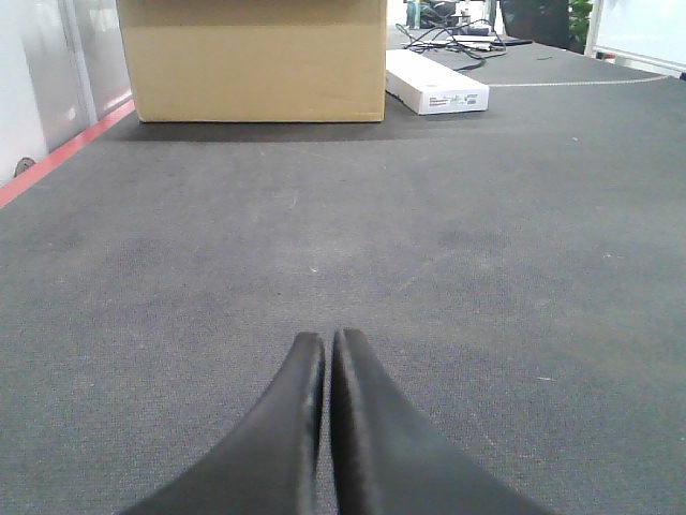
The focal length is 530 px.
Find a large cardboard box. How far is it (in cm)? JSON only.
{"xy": [206, 59], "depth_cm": 92.3}
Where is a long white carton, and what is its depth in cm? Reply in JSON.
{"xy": [424, 85], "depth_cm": 104.9}
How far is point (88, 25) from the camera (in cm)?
104.0
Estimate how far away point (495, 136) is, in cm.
87.6
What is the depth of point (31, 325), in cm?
41.3
